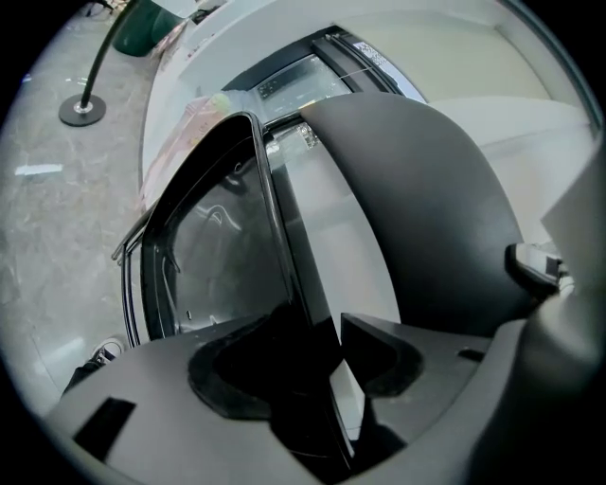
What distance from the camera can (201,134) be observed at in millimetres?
311

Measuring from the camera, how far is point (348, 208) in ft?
0.686

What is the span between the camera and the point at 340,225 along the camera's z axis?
8.56 inches

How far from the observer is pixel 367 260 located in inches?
8.50

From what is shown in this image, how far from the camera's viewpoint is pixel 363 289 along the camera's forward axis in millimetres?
222

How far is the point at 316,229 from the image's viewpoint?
23.1 cm

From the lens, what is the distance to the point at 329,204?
0.214 m

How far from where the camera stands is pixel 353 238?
215 millimetres

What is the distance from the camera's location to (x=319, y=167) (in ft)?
0.682

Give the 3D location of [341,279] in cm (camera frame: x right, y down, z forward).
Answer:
(6.0, 6.0, 23.1)
